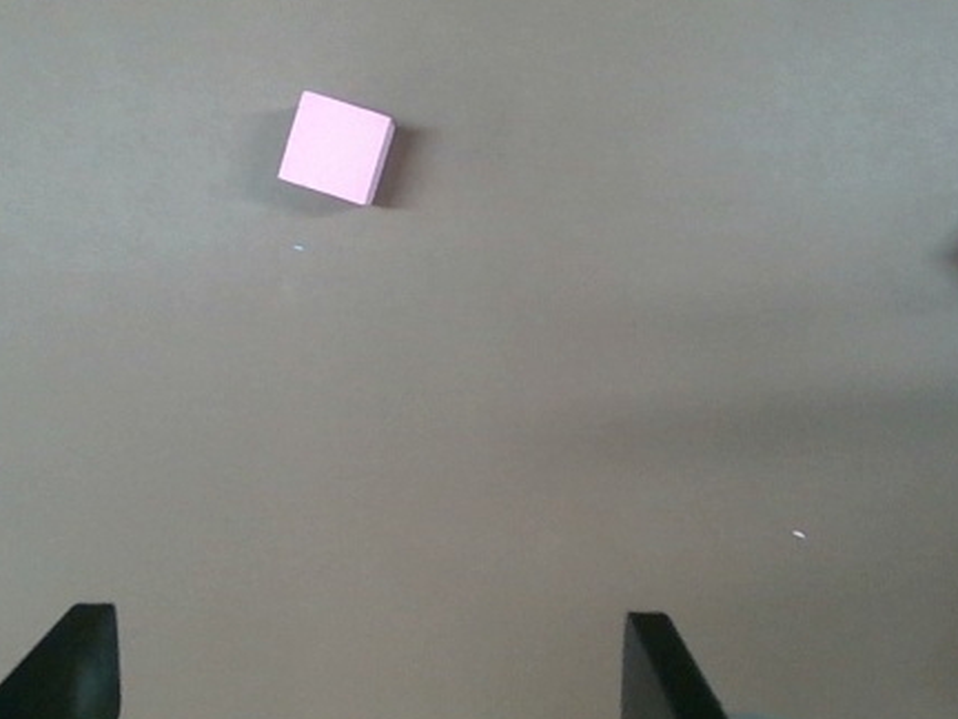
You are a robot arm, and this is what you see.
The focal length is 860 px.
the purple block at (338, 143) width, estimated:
6 centimetres
